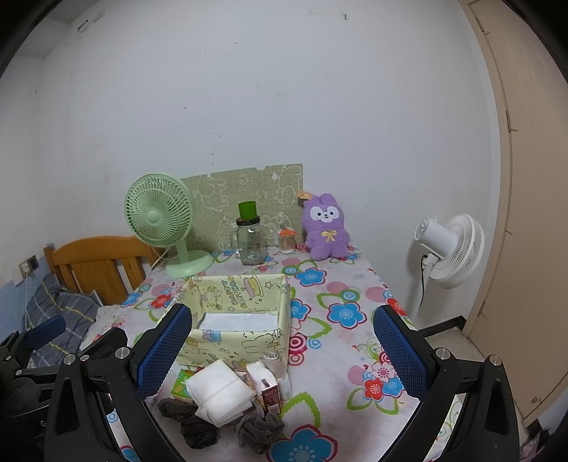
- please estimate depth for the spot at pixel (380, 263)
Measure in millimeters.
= 837
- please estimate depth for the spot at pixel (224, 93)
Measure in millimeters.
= 592
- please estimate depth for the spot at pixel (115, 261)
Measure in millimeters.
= 782
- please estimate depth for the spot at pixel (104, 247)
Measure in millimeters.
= 736
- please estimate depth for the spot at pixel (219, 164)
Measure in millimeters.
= 685
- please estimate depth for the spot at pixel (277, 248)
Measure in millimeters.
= 762
